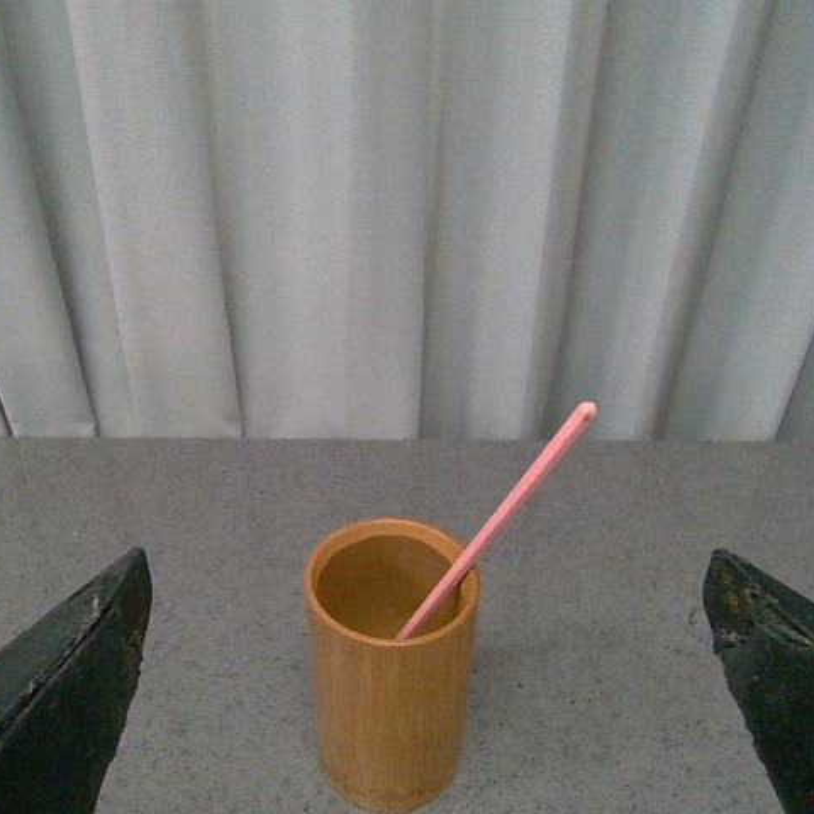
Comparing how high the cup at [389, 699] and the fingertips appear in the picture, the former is lower.
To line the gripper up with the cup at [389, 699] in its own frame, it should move 0.5 cm to the right and 18.4 cm down.
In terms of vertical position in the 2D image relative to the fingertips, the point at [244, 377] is further up.
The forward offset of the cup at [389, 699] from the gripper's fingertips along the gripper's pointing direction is 11.6 cm.
